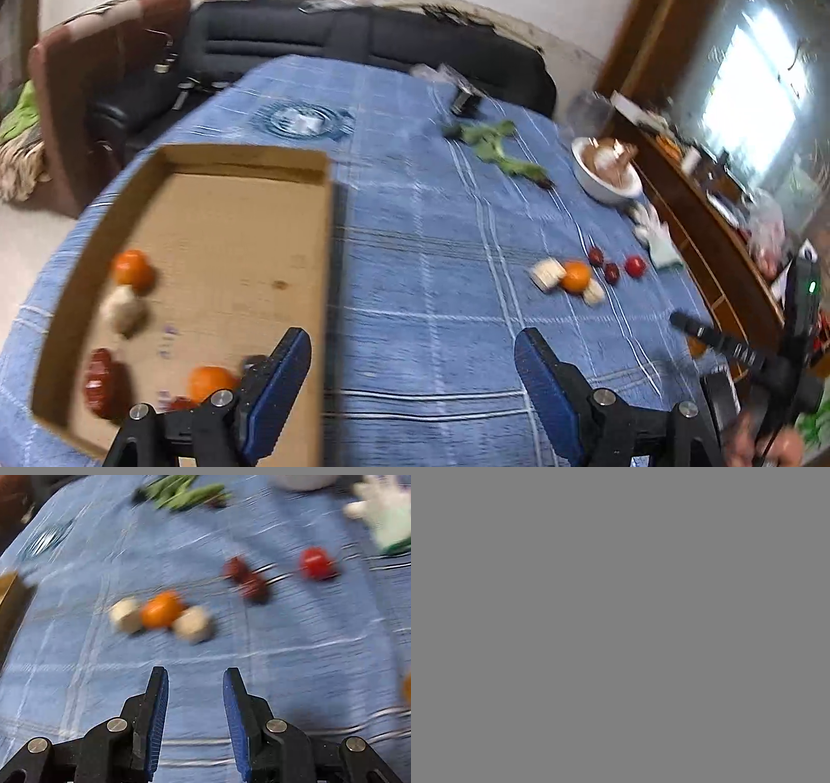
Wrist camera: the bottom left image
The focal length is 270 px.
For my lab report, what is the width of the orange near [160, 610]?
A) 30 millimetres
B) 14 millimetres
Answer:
A
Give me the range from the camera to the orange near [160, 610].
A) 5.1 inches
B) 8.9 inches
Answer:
B
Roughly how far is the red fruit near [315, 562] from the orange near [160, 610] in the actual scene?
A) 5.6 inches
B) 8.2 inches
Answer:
A
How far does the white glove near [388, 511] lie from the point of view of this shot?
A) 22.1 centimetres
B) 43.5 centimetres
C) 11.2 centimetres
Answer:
A
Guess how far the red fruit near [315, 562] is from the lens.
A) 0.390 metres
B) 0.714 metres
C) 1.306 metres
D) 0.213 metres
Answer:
D
